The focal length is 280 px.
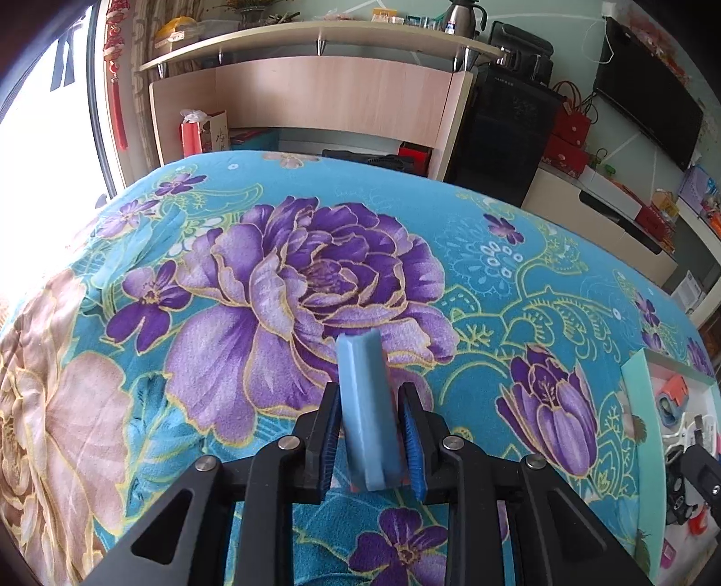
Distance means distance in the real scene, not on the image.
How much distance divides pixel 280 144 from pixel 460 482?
5.749 feet

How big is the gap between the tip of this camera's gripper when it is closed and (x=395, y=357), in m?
0.027

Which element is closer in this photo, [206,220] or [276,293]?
[276,293]

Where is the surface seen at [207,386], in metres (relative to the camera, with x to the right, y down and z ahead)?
(-0.080, 0.034, 0.120)

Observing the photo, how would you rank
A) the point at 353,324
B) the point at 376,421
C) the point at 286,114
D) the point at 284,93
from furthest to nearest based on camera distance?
the point at 286,114, the point at 284,93, the point at 353,324, the point at 376,421

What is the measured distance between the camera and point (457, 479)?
0.205 feet

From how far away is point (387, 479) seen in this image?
0.292ft

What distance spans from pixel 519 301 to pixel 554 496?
0.165m

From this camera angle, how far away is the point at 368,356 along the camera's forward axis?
0.355 feet

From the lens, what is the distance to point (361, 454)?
9.2cm

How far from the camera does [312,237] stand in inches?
7.91

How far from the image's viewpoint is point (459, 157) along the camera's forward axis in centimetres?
96.7

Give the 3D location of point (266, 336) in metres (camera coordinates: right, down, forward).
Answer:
(-0.054, 0.010, 0.144)

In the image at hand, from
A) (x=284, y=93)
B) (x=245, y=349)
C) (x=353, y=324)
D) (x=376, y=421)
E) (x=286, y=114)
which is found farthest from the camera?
(x=286, y=114)

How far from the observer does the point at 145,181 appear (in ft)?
0.821

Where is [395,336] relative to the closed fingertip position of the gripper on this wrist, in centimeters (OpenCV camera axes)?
(1.7, -2.4, 2.5)

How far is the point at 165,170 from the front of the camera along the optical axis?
0.273m

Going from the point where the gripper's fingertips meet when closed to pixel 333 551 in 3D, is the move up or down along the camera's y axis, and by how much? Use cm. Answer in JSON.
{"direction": "down", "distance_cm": 6.1}

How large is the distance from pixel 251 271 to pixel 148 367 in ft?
0.300

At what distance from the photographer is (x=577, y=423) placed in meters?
0.133

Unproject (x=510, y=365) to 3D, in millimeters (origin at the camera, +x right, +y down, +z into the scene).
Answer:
(90, 29, 154)

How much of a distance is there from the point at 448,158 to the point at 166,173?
0.777 m

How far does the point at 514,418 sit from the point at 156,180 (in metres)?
0.441

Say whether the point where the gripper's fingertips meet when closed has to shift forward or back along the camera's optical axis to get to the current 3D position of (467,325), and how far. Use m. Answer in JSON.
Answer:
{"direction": "forward", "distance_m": 0.037}

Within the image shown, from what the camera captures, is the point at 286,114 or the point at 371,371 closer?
the point at 371,371

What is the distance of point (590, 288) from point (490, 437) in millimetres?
212

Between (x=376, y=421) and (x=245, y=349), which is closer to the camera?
(x=376, y=421)
